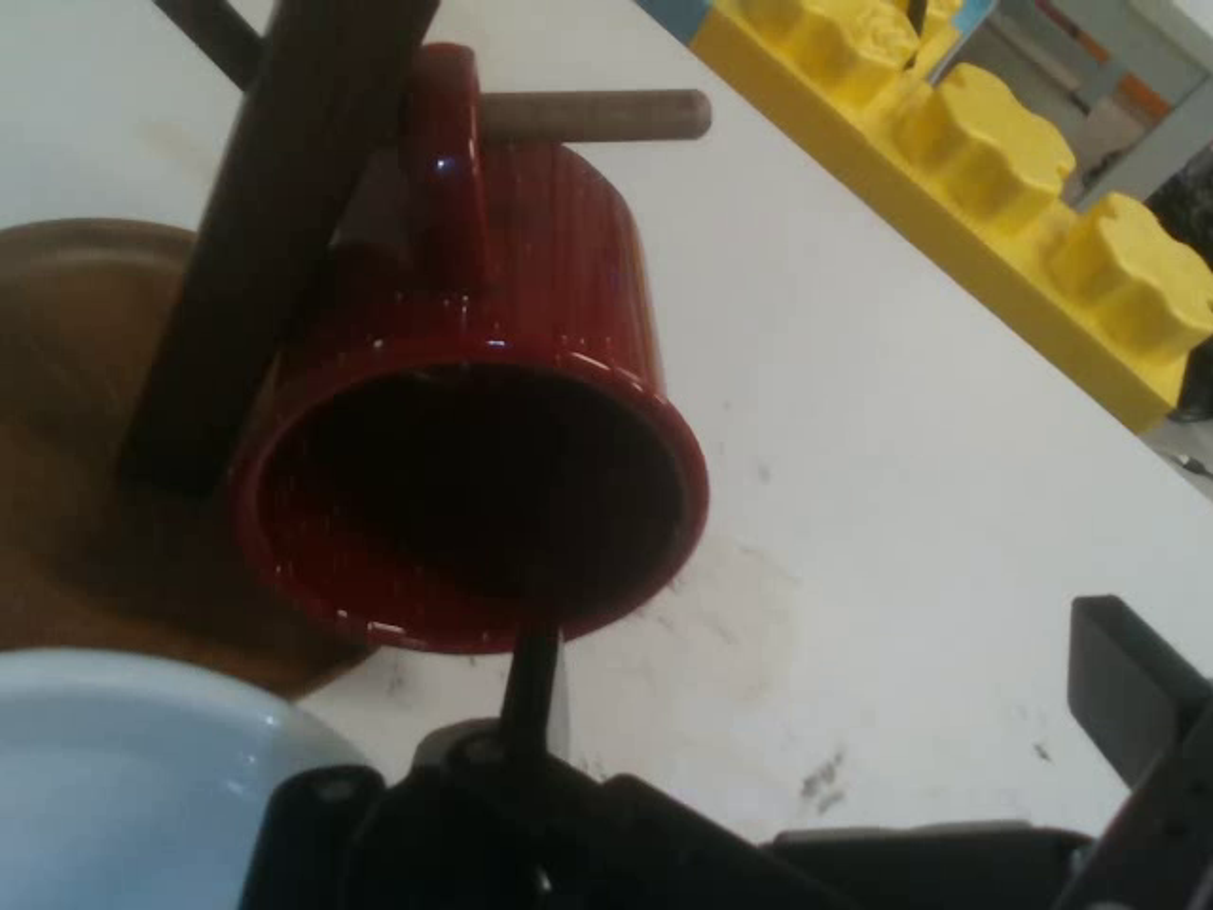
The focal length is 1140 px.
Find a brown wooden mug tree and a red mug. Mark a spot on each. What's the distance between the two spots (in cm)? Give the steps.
Brown wooden mug tree: pixel (264, 209), depth ~ 21.9 cm
Red mug: pixel (552, 249), depth ~ 23.3 cm
Offset across the image ~ 5.4 cm
Depth offset = 23.3 - 21.9 = 1.4 cm
Straight-line distance = sqrt(offset across the image**2 + depth offset**2) = sqrt(5.4**2 + 1.4**2) = 5.6 cm
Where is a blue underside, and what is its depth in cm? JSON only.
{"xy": [135, 759], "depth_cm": 21.4}
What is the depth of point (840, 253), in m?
0.555
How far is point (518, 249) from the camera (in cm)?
22.9
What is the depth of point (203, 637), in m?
0.276
